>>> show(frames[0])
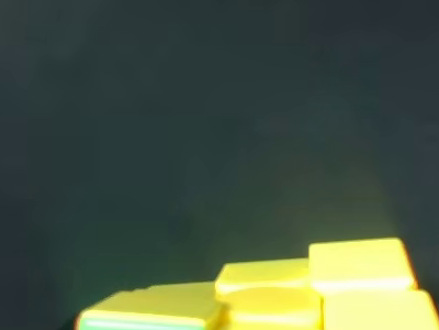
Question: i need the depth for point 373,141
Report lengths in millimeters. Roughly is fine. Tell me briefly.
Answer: Looks like 185 mm.

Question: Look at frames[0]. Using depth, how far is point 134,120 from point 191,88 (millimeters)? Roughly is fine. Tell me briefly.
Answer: Looks like 18 mm.

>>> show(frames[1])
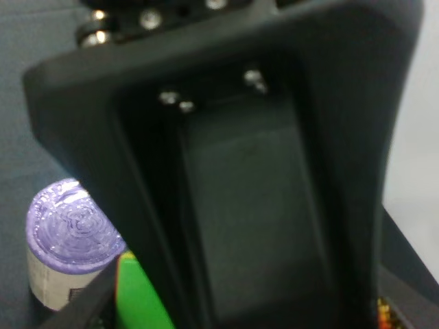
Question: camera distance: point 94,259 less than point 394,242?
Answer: Yes.

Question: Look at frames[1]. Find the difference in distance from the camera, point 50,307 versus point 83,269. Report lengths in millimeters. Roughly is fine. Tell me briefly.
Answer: Close to 73 mm.

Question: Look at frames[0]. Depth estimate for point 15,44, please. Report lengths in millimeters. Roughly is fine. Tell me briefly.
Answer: Approximately 179 mm.

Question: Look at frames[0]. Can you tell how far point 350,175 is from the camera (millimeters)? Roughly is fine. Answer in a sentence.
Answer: I'd estimate 184 mm.

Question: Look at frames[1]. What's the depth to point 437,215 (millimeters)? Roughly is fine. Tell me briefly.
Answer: Roughly 459 mm from the viewpoint.

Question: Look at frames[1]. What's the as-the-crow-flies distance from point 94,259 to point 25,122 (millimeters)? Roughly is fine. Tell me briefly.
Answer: Approximately 218 mm.

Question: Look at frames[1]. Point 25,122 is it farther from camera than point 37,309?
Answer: Yes.

